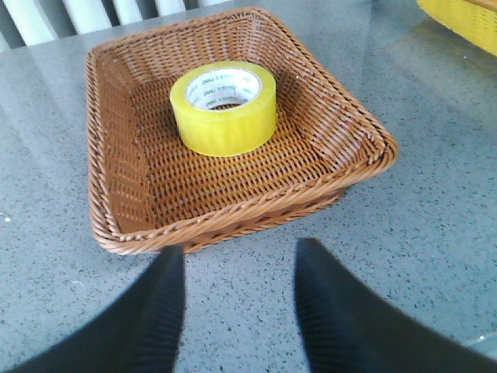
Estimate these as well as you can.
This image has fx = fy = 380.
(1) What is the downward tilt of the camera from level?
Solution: 47 degrees
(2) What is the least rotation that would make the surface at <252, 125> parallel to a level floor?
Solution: 89 degrees
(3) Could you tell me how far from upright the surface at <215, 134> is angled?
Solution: 0 degrees
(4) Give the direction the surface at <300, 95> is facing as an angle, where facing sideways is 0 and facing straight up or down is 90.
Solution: 30 degrees
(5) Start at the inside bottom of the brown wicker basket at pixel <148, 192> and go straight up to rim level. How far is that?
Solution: 5.8 cm
